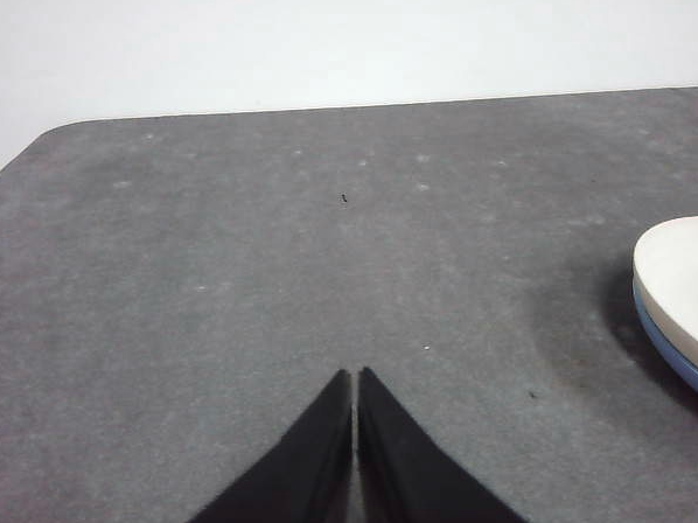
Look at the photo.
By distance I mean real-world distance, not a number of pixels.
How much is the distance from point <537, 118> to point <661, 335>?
Somewhere around 449 mm.
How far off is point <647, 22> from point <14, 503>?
Somewhere around 827 mm.
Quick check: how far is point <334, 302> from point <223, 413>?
Around 106 mm.
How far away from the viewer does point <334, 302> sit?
349 mm from the camera.
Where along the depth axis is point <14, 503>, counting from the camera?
Somewhere near 233 mm.
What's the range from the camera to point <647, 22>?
It's roughly 696 mm from the lens.
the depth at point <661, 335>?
About 271 mm from the camera.
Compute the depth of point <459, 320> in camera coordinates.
It's 330 mm away.
